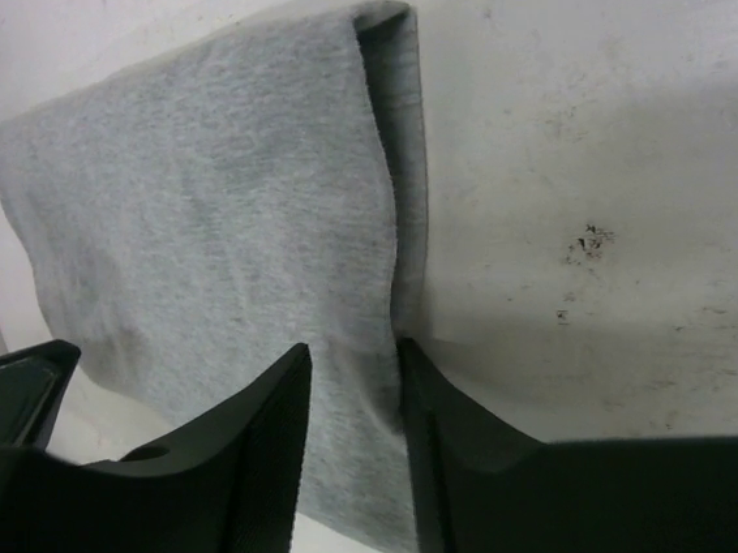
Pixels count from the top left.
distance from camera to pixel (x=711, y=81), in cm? 8.4 centimeters.
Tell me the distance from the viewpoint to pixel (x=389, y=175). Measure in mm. 136 millimeters.
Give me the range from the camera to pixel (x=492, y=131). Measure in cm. 11.3 centimeters.
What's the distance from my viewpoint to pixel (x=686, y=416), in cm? 10.2 centimeters.
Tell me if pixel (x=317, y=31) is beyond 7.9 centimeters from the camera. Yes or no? Yes.
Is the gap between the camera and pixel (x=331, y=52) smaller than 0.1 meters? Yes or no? No.
